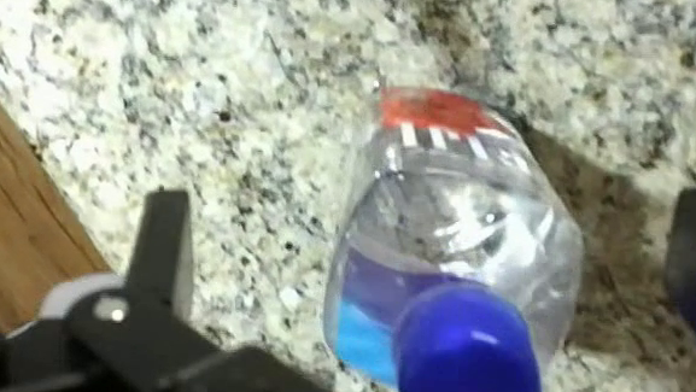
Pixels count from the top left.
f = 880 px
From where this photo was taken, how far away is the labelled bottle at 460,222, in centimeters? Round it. Looking through the camera, the labelled bottle at 460,222 is about 23 centimeters away.
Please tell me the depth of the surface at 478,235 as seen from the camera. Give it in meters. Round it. Looking through the camera, the surface at 478,235 is about 0.23 meters away.
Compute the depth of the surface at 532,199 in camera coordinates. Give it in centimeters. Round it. In this image, the depth of the surface at 532,199 is roughly 25 centimeters.
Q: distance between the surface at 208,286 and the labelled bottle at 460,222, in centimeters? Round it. In the real scene, the surface at 208,286 and the labelled bottle at 460,222 are separated by 18 centimeters, point to point.
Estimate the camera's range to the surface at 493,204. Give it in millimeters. The range from the camera to the surface at 493,204 is 235 millimeters.
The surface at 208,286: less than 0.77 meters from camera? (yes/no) yes
